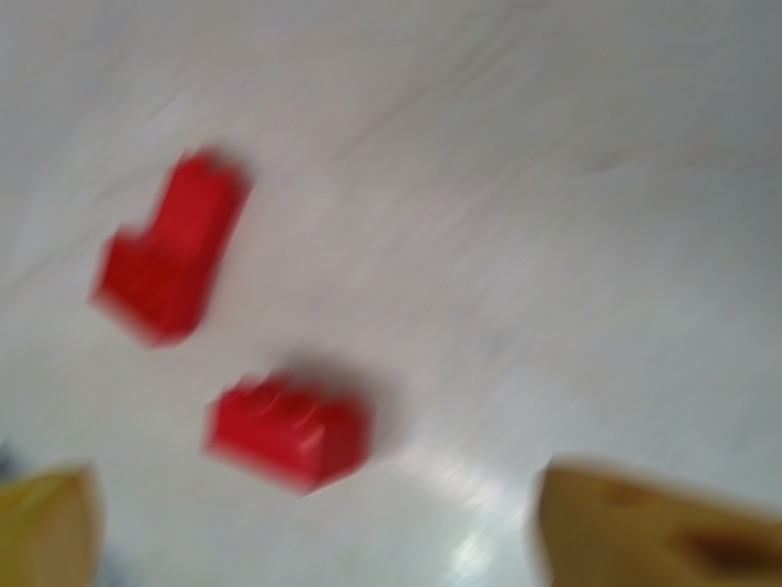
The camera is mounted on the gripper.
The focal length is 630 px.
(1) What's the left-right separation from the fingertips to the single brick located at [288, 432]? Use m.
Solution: left 0.007
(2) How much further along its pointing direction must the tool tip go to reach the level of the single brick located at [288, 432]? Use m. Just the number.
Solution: 0.094
